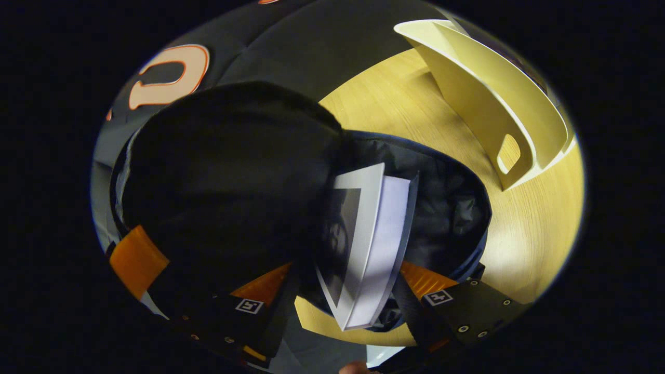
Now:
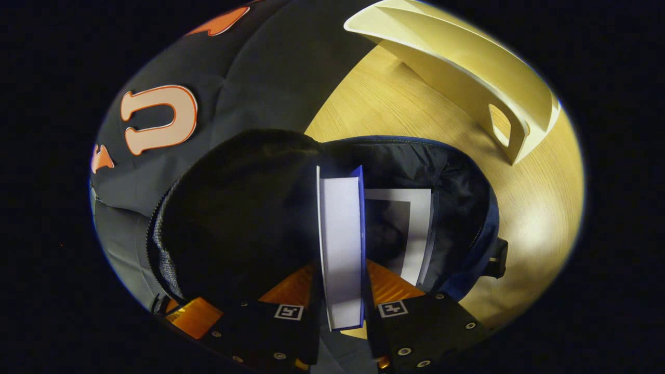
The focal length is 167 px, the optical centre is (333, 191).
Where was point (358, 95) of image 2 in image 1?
[369, 93]
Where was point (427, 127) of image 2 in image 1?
[433, 138]
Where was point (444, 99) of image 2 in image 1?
[456, 118]
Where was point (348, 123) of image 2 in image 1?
[351, 117]
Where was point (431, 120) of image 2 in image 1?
[439, 134]
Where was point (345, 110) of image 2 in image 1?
[351, 104]
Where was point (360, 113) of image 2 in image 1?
[367, 110]
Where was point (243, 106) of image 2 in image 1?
[251, 78]
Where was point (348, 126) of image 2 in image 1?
[351, 120]
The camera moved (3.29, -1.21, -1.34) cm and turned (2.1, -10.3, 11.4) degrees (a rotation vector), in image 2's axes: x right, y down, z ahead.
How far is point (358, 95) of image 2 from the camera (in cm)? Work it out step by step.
In image 1: (369, 93)
Lens distortion: too large to triangulate
Depth: about 33.5 cm
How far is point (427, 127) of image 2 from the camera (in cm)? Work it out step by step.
In image 1: (433, 138)
Lens distortion: too large to triangulate
Depth: about 21.0 cm
